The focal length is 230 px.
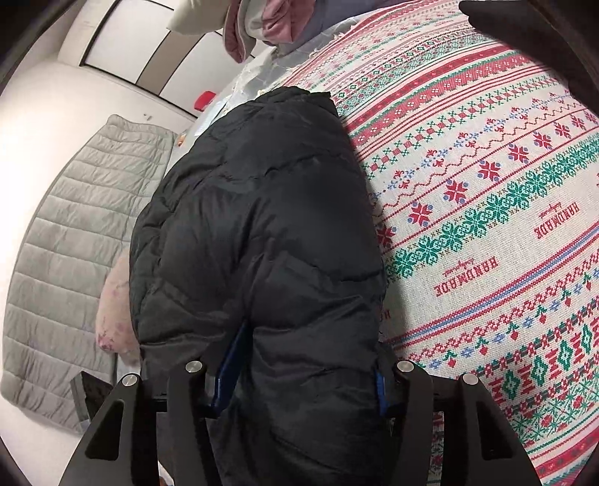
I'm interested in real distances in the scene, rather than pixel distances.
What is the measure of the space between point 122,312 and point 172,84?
211.0 centimetres

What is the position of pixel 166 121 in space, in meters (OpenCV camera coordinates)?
(-1.170, -1.209, 1.466)

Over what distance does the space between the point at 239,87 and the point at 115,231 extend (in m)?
0.805

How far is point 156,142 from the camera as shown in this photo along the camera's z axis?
1.120 metres

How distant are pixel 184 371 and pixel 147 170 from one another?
1.370 m

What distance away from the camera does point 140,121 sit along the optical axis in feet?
4.076

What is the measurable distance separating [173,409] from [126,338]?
1.721ft

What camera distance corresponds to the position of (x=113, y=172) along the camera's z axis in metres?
0.862

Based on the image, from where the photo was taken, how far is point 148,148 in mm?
1066

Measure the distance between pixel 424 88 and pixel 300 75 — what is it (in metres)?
0.305

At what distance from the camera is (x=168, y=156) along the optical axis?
1.154 meters

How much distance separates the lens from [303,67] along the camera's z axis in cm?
38.2

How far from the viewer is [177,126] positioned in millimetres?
1556

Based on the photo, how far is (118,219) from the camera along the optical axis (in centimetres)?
80.8

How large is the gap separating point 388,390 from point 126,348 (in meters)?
0.573

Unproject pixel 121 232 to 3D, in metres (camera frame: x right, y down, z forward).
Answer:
(-0.804, -0.125, 0.791)

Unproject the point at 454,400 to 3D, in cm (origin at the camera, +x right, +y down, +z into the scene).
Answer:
(5.4, 4.9, 5.6)

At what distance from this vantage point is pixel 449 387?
0.203 feet
